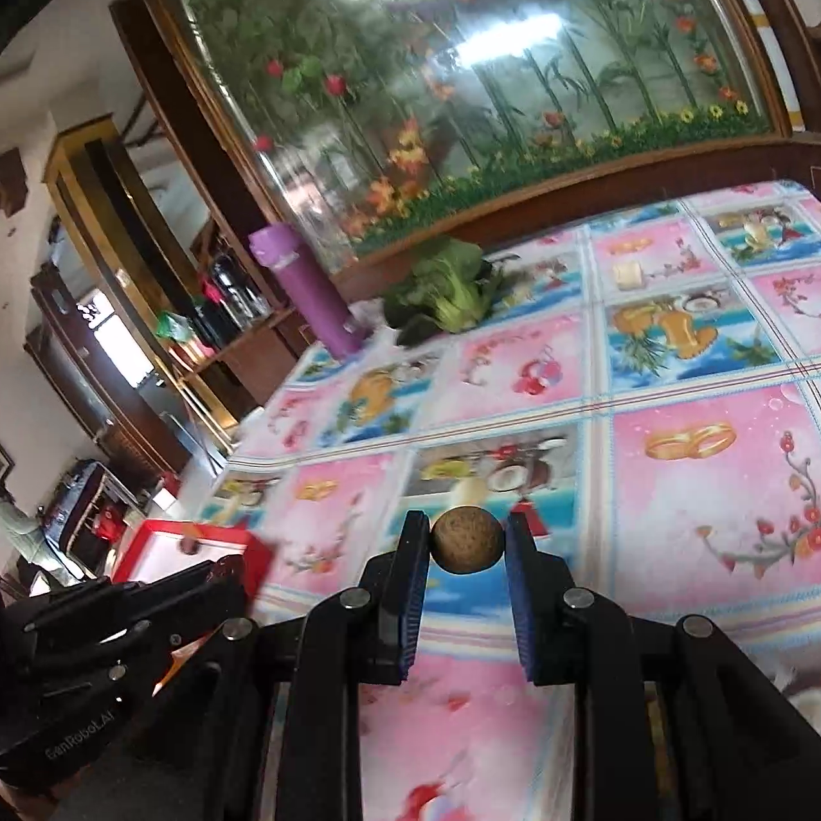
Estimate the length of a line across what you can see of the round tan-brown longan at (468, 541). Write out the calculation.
Real size ≈ 2.1 cm
Endpoints: (468, 506), (468, 574)
Apparent size = 574 − 506 = 68 px
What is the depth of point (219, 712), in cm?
4.3
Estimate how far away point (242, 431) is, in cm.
185.6
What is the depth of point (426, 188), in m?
1.170
